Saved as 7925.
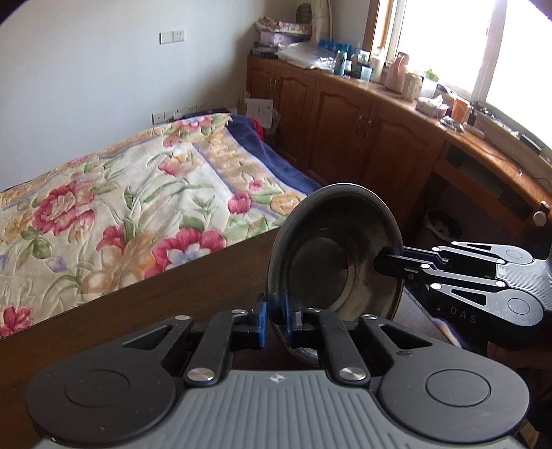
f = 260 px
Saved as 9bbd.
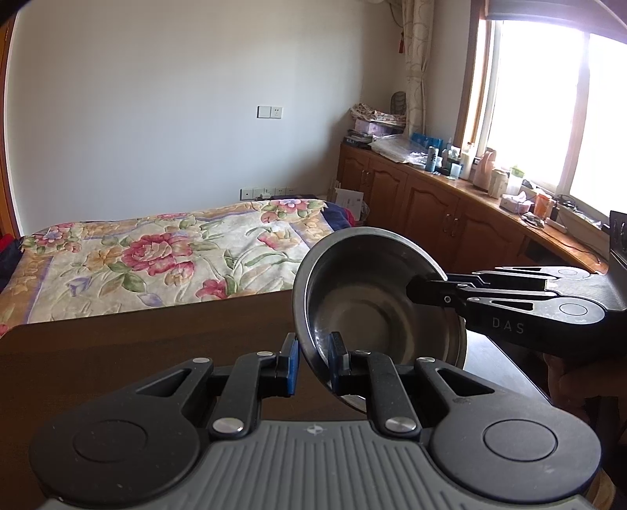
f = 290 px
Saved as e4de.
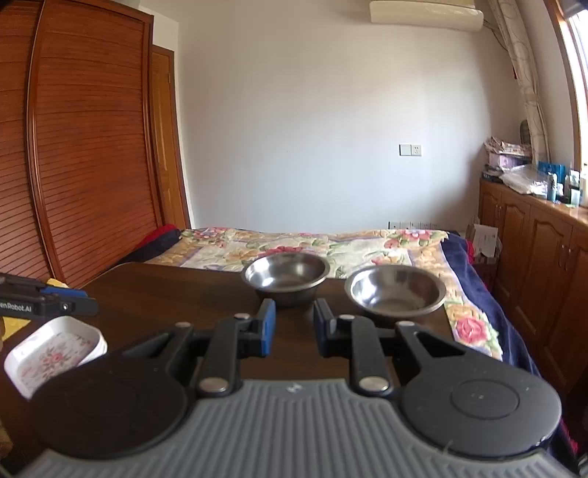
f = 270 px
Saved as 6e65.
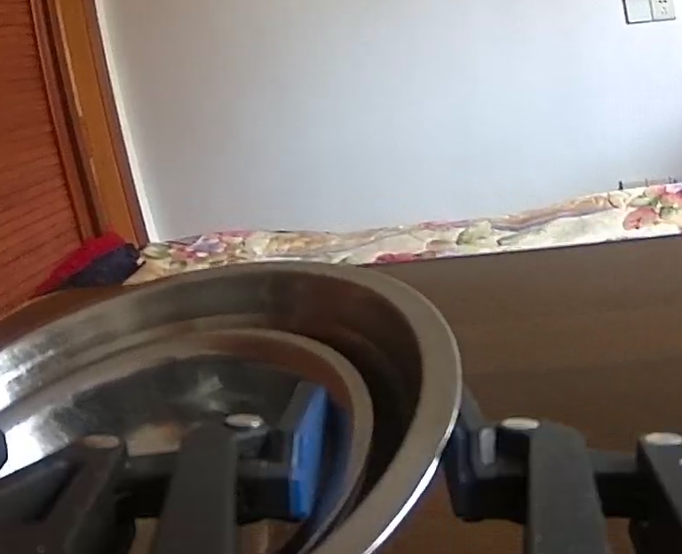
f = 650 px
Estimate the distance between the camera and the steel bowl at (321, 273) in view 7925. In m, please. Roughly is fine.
0.21

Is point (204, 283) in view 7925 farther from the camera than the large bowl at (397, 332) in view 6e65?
Yes

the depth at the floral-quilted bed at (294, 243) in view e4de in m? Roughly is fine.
1.33

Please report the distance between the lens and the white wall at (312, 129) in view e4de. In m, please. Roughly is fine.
1.90

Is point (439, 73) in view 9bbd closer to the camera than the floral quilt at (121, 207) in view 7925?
No

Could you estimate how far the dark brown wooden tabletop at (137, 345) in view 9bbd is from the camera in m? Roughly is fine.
0.28

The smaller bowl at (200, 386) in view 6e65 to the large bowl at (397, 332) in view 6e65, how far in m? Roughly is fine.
0.06

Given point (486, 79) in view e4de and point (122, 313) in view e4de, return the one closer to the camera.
point (122, 313) in view e4de

